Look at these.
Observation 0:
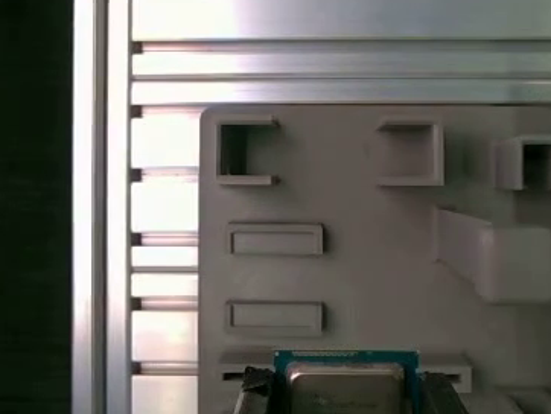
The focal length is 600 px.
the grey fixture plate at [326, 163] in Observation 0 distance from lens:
36 centimetres
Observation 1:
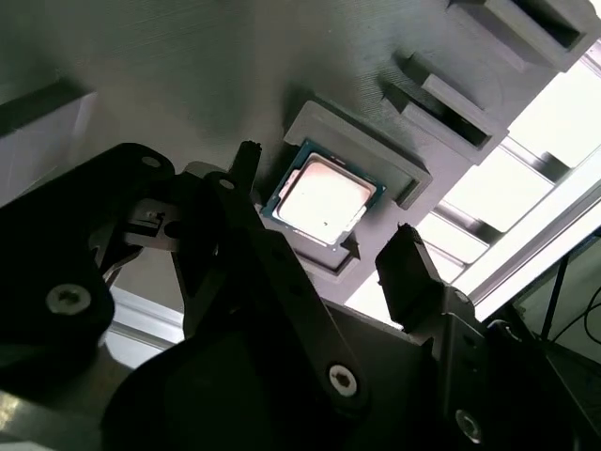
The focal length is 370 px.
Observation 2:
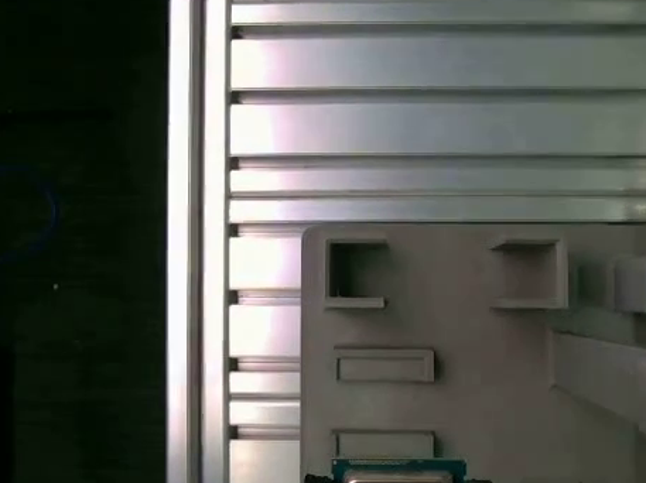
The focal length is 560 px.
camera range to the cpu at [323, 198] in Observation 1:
15 centimetres
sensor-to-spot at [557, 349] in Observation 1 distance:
133 centimetres
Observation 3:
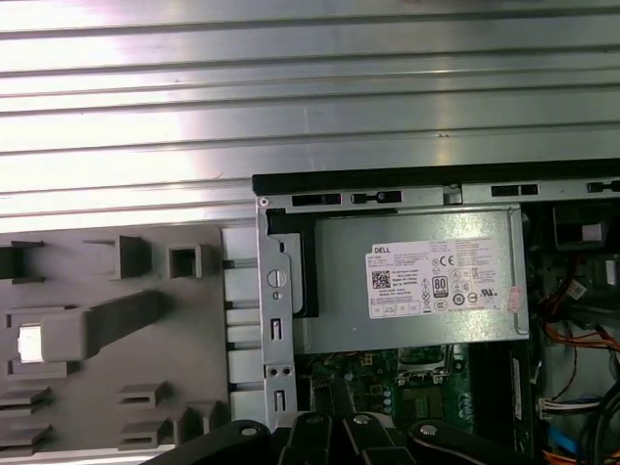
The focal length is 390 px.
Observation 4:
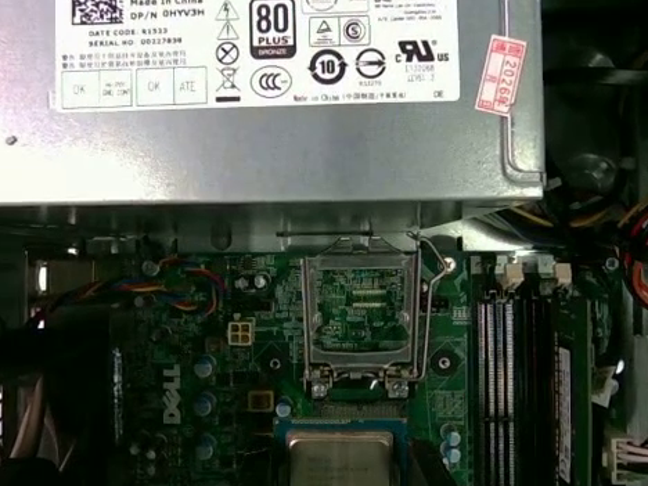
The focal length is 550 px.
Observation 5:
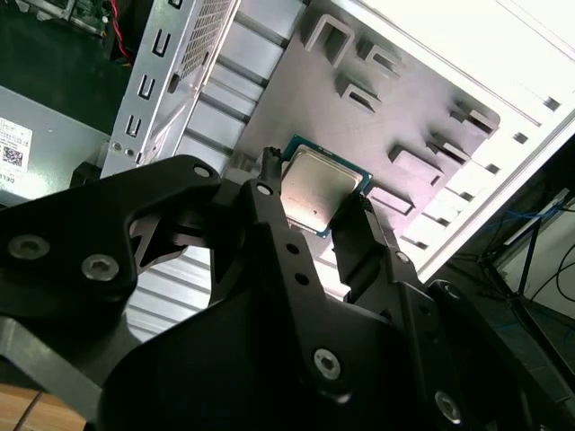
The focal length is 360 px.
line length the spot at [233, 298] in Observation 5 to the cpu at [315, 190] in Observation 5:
8 centimetres
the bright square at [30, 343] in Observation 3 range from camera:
35 centimetres
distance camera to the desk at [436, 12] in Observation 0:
36 centimetres
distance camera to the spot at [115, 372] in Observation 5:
6 centimetres
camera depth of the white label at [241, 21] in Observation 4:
10 centimetres
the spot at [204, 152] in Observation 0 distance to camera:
37 centimetres
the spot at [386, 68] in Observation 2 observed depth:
34 centimetres
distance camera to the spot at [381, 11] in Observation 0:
36 centimetres
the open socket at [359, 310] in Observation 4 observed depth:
24 centimetres
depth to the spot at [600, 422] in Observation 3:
30 centimetres
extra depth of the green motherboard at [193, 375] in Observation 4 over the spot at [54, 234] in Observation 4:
4 centimetres
